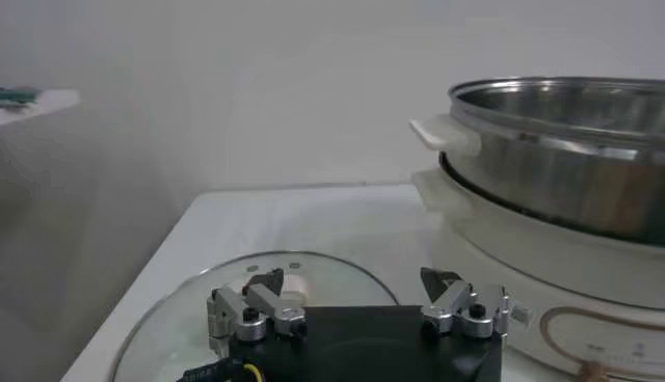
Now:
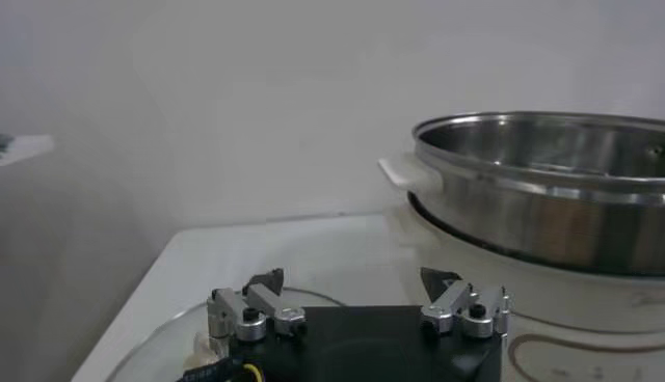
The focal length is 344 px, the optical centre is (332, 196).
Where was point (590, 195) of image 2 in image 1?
[648, 156]
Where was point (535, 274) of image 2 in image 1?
[577, 243]
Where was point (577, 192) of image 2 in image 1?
[633, 153]
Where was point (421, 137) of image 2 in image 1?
[458, 97]
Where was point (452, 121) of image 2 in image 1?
[492, 85]
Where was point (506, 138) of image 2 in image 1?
[551, 104]
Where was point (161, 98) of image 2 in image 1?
[186, 57]
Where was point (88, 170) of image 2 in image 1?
[114, 130]
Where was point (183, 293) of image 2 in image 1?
[205, 252]
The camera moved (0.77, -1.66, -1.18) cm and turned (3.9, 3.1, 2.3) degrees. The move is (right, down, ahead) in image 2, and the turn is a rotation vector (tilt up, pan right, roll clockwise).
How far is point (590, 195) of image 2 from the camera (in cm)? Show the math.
Match in image 1: (648, 156)
Lens distortion: small
With the camera's turn undone = (648, 156) rotated by (-3.9, -3.1, -2.3) degrees = (612, 169)
Parallax in y = 169 − 195 = -26 px
Pixels from centre = 169 − 196 = -27 px
Depth = (focal length × move down − pixels from centre × move ahead) ÷ parallax = (344 × (-1.66) − (-27) × (-1.18)) ÷ (-26) = (-571.04 − 31.86) ÷ (-26) = -602.9 ÷ (-26) = 23.2 cm
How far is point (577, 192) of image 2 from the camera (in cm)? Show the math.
Match in image 1: (633, 153)
Lens distortion: small
With the camera's turn undone = (633, 153) rotated by (-3.9, -3.1, -2.3) degrees = (598, 167)
Parallax in y = 167 − 192 = -25 px
Pixels from centre = 167 − 196 = -29 px
Depth = (focal length × move down − pixels from centre × move ahead) ÷ parallax = (344 × (-1.66) − (-29) × (-1.18)) ÷ (-25) = (-571.04 − 34.22) ÷ (-25) = -605.26 ÷ (-25) = 24.2 cm
